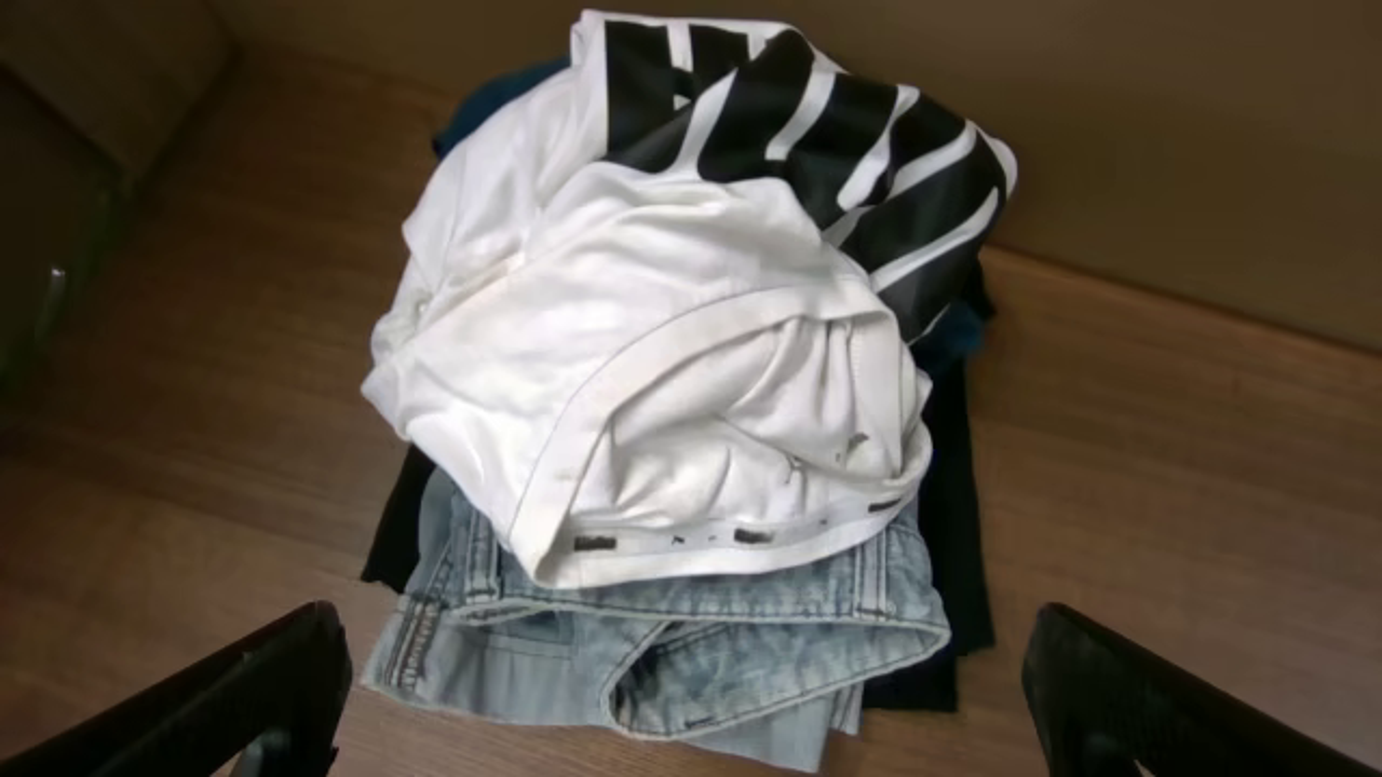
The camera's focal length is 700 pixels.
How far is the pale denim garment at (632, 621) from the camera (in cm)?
27.2
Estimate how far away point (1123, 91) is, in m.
0.288
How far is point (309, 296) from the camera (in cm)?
38.7
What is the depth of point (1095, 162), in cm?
32.8
